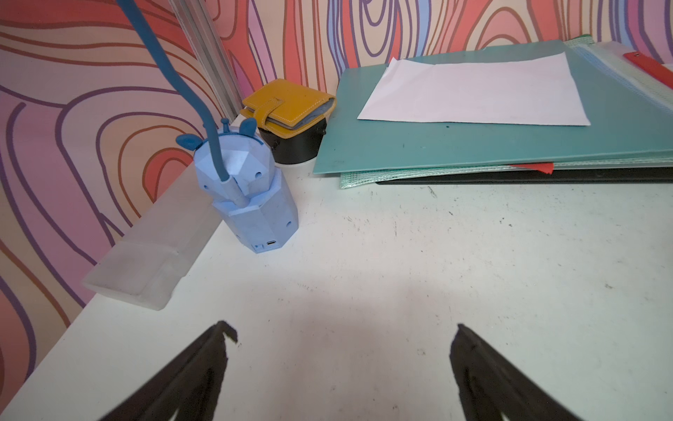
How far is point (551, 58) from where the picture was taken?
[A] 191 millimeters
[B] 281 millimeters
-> B
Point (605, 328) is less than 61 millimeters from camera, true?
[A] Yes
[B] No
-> B
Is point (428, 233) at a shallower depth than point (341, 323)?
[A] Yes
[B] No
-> B
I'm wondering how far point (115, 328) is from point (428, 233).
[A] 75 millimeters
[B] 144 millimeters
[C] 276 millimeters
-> C
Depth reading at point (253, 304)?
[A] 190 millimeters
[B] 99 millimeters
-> A
